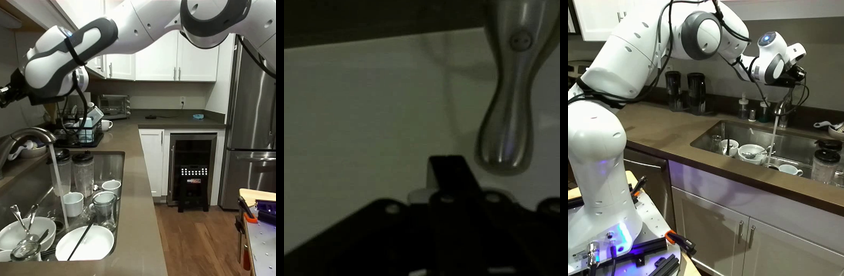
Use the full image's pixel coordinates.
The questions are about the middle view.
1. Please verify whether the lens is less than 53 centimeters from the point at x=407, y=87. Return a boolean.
True
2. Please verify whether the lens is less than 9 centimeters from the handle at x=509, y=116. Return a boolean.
False
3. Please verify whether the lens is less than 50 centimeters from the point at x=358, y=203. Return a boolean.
True
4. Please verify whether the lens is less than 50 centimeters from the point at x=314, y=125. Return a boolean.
True
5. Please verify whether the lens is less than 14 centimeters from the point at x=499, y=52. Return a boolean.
False
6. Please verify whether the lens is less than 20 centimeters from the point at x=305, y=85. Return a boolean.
False
